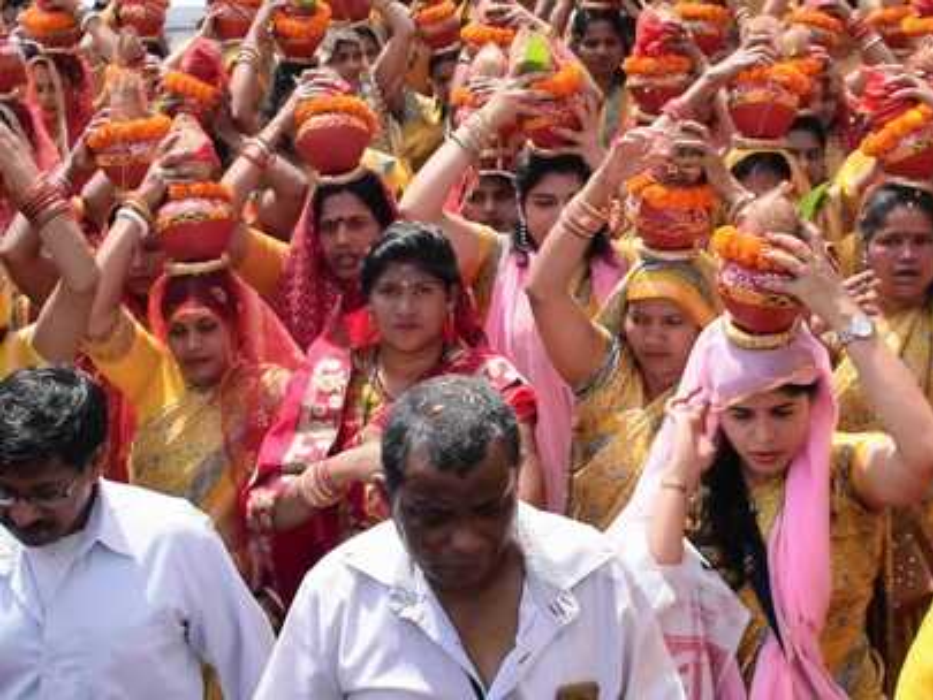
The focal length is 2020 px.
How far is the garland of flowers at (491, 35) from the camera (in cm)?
746.3
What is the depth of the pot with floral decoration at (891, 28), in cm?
828.1
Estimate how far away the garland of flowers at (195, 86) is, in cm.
699.2
